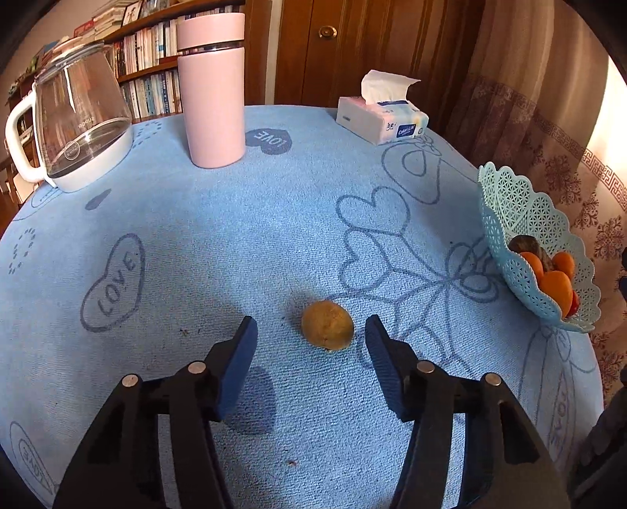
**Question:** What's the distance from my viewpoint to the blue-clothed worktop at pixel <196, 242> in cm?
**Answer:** Approx. 16.1cm.

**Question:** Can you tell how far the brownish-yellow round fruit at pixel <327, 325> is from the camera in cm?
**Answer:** Approx. 11.6cm.

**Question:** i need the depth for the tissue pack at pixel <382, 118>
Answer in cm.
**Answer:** Approx. 26.7cm.

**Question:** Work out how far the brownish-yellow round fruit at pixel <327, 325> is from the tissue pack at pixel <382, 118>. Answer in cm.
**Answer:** Approx. 27.8cm.

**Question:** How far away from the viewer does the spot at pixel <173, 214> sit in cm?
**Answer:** Approx. 17.5cm.

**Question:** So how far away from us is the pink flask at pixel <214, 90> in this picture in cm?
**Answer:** Approx. 16.3cm.

